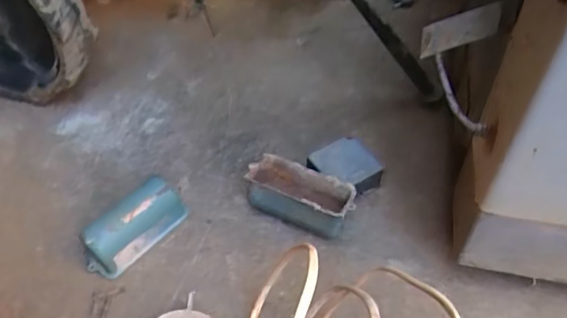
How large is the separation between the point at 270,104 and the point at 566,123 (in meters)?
0.45

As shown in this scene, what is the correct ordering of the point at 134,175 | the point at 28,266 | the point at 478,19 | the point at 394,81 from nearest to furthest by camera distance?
the point at 478,19 → the point at 28,266 → the point at 134,175 → the point at 394,81

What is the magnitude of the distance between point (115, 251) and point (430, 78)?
47.7 centimetres

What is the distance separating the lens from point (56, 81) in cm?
69.8

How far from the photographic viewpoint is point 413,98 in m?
0.70

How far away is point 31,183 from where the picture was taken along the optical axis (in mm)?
665

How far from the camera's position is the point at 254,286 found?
0.54 meters

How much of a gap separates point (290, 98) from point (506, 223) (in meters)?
0.38

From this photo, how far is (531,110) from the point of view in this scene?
32.8 cm

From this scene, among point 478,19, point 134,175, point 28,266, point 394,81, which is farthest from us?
point 394,81

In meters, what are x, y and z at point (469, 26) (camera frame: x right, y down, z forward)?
(0.152, -0.109, 0.394)

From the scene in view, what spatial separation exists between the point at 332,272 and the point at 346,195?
0.09 m

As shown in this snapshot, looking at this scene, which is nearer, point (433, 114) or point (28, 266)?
point (28, 266)

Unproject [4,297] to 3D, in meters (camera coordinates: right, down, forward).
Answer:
(-0.321, 0.160, 0.555)

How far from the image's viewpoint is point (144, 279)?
54.7 centimetres

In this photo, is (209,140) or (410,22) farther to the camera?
(410,22)

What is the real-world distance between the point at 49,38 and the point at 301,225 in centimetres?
42.4

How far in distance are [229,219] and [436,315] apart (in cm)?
26.0

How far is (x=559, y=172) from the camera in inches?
14.35

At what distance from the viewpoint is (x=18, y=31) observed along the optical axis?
0.68 meters

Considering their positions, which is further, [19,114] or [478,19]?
[19,114]

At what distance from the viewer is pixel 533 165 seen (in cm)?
36.2

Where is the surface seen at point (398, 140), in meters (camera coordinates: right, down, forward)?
(0.159, -0.025, 0.667)
